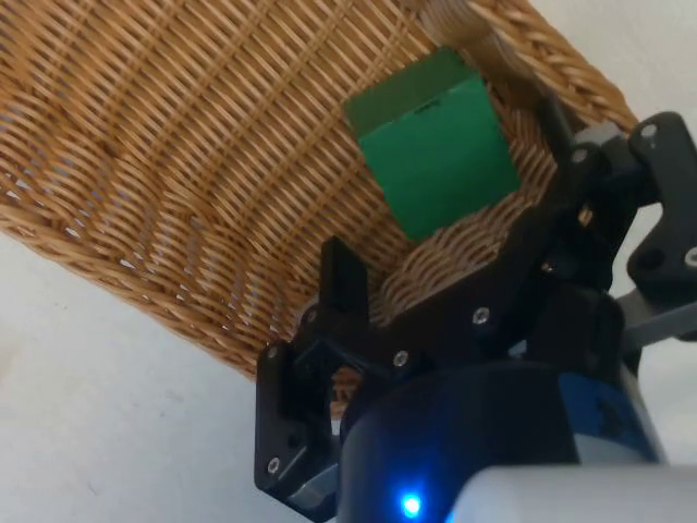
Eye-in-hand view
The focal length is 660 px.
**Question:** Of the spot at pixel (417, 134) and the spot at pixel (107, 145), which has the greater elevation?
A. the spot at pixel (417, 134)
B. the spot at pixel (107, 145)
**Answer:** A.

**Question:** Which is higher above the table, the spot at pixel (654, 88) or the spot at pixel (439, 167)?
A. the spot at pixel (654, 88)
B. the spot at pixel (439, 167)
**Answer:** B.

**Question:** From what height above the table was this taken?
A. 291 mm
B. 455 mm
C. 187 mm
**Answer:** A.

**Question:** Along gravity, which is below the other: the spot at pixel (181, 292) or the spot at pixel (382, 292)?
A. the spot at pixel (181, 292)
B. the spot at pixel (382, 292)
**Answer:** B.

